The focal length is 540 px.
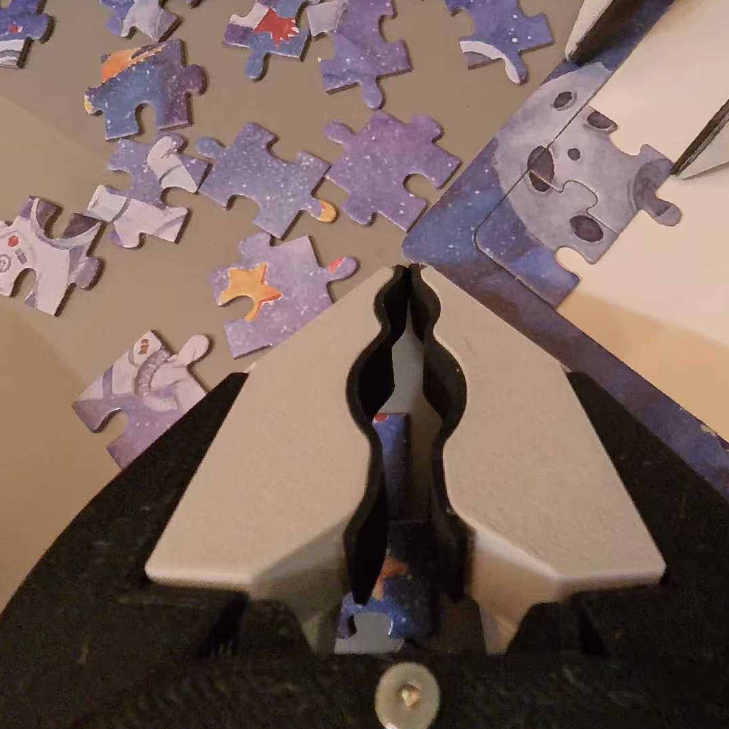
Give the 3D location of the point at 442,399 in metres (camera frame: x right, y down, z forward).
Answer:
(0.017, 0.007, 0.109)

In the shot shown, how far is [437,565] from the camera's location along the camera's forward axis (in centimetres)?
13.9

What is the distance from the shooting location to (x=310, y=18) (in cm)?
17.0

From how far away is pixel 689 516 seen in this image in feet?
0.23

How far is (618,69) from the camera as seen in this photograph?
14.9cm

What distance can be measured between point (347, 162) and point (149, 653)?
13.5 cm

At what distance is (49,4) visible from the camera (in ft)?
0.62

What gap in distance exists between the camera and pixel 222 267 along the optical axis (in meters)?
0.16

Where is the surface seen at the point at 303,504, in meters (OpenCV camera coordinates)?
(-0.007, 0.018, 0.076)

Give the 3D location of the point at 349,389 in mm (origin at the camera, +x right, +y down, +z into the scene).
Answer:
(-2, 4, 94)

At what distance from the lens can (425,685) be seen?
0.05 m

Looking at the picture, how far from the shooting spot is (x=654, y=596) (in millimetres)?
62

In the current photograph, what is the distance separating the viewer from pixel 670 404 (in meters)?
0.13
